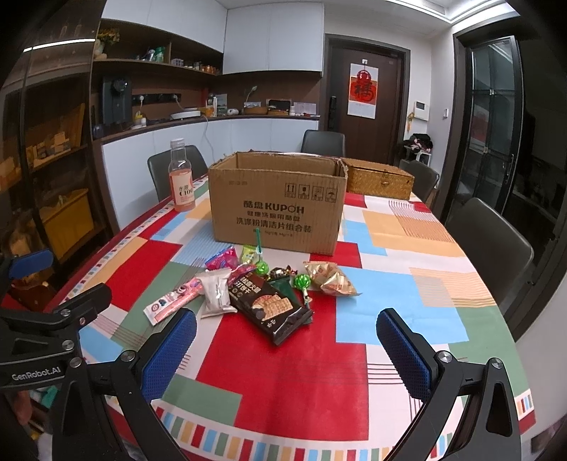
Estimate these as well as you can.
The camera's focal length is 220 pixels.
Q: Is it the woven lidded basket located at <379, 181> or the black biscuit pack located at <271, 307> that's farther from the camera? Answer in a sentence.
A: That's the woven lidded basket.
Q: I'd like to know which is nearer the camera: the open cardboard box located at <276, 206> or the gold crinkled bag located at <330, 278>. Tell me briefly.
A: Should be the gold crinkled bag.
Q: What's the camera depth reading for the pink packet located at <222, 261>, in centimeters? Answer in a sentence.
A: The depth is 32.7 cm.
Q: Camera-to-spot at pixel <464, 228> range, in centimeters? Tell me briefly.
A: Close to 54.7 cm.
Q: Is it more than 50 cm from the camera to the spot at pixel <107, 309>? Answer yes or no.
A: no
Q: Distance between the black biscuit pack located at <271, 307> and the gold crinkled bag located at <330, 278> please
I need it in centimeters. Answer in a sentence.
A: I'd say 8.9 cm.
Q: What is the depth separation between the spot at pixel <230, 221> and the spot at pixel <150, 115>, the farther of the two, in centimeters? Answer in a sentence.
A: It's 92.0 cm deeper.
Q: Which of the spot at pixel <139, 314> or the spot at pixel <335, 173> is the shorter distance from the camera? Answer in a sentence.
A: The spot at pixel <139, 314> sits closer.
